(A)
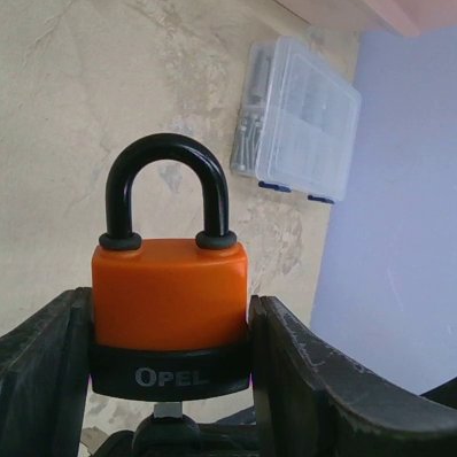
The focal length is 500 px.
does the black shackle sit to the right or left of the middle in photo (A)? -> left
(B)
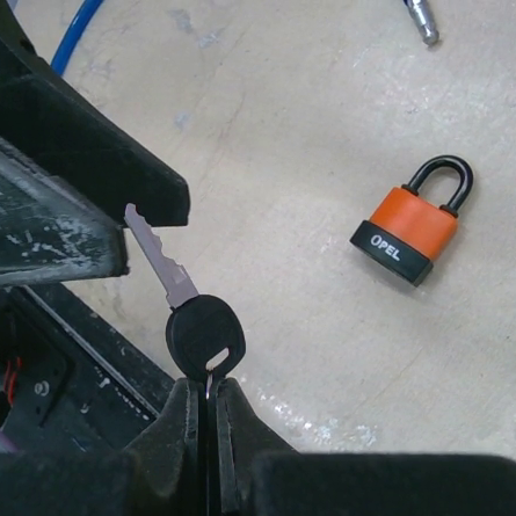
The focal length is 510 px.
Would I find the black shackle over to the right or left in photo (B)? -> right
